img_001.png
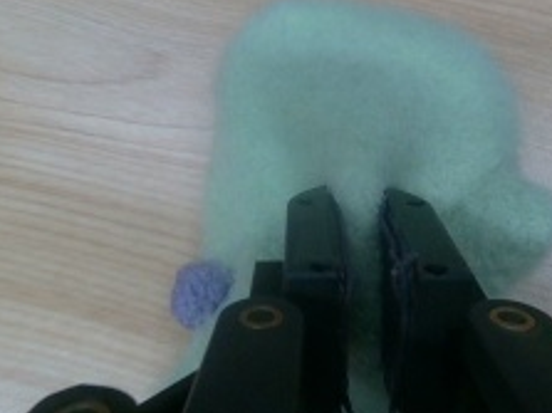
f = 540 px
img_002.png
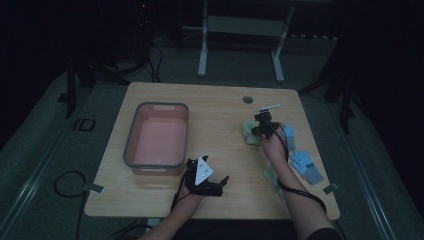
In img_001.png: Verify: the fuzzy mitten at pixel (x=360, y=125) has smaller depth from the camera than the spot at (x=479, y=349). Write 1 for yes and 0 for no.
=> 0
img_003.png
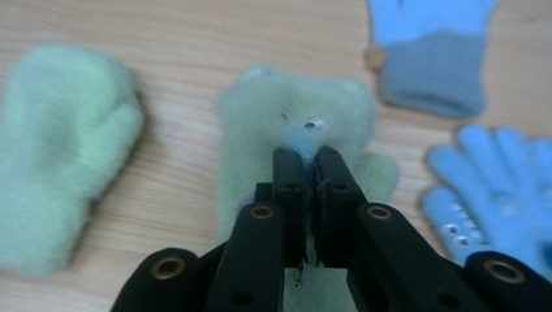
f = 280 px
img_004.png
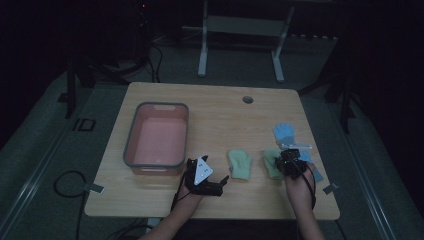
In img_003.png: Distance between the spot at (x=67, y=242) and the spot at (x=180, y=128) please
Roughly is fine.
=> 8 centimetres.
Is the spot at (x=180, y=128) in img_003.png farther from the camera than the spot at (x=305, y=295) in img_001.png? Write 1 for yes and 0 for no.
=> 1
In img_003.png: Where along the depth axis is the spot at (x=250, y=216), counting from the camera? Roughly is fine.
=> 7 centimetres.
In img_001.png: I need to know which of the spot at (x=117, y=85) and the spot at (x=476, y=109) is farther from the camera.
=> The spot at (x=117, y=85).
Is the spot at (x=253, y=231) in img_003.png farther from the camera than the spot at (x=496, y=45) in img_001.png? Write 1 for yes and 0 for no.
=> 0
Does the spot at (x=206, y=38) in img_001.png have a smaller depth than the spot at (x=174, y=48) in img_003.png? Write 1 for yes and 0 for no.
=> 1
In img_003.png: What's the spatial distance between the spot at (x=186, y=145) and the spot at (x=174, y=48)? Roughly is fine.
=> 7 centimetres.
